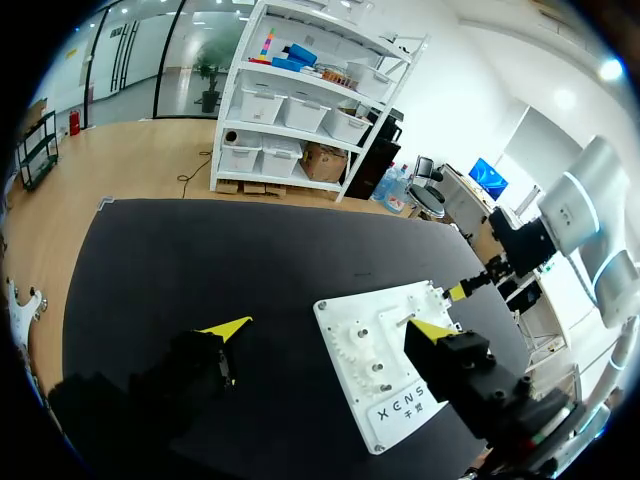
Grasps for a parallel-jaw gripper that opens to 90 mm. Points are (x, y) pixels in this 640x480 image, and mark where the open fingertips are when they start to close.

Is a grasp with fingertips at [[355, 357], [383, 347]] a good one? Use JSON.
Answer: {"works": false, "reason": "misses"}

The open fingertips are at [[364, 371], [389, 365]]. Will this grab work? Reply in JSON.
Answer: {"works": true}

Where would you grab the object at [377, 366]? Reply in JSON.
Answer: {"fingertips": [[364, 373], [388, 362]]}

